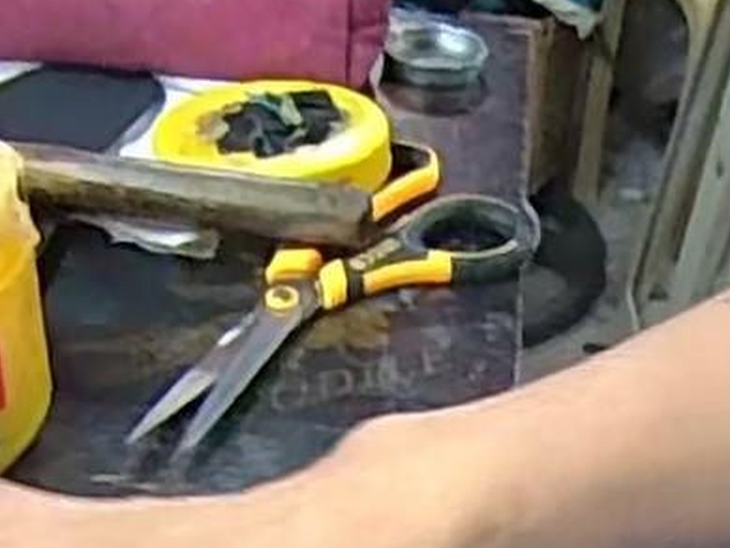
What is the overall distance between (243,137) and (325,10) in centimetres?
9.5

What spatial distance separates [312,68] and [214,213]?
0.13 m

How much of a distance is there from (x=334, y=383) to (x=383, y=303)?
0.05 metres

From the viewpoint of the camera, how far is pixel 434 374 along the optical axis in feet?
1.54

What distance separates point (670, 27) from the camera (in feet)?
6.25

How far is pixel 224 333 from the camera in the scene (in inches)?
19.06

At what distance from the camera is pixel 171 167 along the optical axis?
1.687ft

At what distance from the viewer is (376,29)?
62.4 centimetres

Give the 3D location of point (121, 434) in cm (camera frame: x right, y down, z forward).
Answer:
(-7.6, 5.0, 43.9)

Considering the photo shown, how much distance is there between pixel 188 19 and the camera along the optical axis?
598mm

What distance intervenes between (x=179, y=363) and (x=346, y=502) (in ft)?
0.60

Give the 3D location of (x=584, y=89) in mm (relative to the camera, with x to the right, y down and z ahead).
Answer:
(285, -239, 1800)

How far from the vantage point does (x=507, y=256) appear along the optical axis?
1.702 ft

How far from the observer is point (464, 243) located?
0.53 metres

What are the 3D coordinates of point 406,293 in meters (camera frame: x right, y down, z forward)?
(0.015, 0.007, 0.508)

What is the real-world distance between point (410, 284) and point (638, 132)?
1.61 meters

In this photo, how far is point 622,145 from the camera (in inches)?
81.53

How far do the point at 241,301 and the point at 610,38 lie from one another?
1379 millimetres
